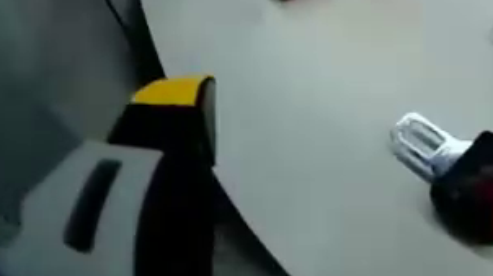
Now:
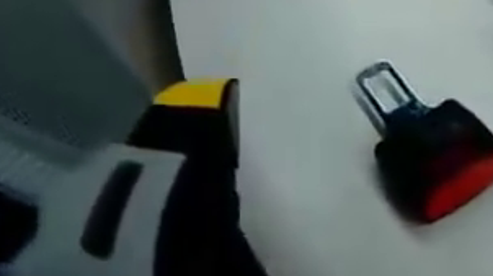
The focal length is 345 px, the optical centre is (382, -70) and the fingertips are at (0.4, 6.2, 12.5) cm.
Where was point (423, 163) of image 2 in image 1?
[478, 191]
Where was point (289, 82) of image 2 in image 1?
[322, 152]
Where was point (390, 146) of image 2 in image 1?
[440, 186]
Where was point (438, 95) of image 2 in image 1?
[471, 131]
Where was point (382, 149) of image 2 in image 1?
[435, 191]
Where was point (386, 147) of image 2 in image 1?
[436, 189]
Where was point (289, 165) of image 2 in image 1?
[345, 227]
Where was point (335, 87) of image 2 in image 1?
[368, 148]
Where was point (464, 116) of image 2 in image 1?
out of view
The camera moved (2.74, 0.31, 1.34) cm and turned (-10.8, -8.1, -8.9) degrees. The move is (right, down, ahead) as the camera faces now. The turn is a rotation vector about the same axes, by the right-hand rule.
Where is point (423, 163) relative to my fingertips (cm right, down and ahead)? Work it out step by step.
In image 1: (478, 191)
Lens distortion: too large to triangulate
Estimated depth ~ 11.8 cm
Right of the camera ~ 1.7 cm
Down from the camera ~ 9.6 cm
Offset = (right, down, depth) - fingertips = (1.7, 9.6, 11.8) - (0.4, 6.2, 12.5) = (1.3, 3.4, -0.7) cm
Between the fingers? no
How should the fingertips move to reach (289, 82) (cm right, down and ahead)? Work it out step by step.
In image 1: (322, 152)
Lens distortion: too large to triangulate
Estimated depth ~ 18.5 cm
Right of the camera ~ -5.5 cm
Down from the camera ~ 9.0 cm
Offset = (right, down, depth) - fingertips = (-5.5, 9.0, 18.5) - (0.4, 6.2, 12.5) = (-5.9, 2.8, 6.0) cm
Between the fingers? no
